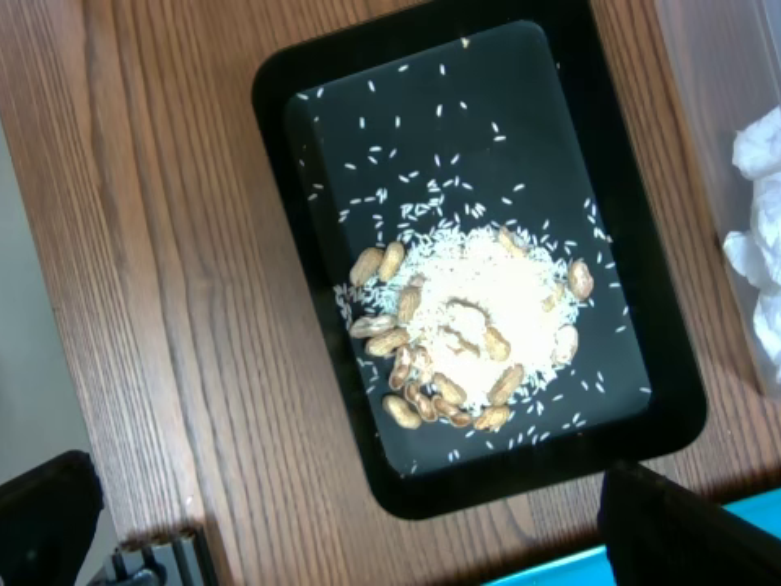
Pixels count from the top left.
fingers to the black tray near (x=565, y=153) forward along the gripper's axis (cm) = 25.1
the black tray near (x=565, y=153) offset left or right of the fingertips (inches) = right 5.1
